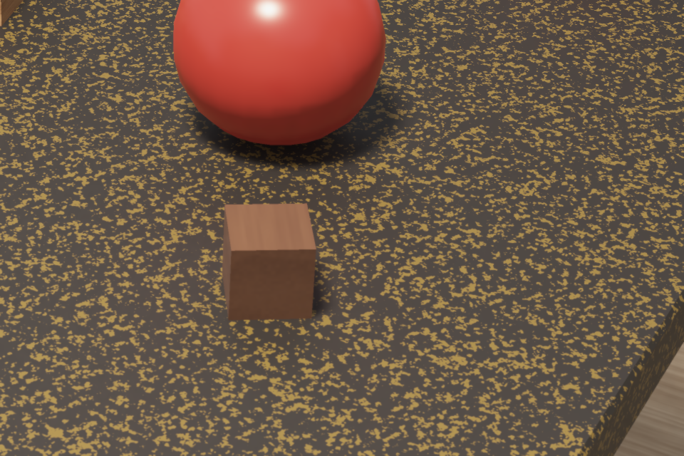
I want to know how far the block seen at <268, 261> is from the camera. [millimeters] 724
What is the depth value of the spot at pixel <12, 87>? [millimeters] 864
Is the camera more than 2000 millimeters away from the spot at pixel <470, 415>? No
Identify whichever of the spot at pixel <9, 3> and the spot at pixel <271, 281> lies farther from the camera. spot at pixel <9, 3>
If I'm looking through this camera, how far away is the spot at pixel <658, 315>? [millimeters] 755
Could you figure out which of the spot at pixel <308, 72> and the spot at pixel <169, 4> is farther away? spot at pixel <169, 4>
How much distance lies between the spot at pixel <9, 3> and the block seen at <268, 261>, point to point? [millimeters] 248
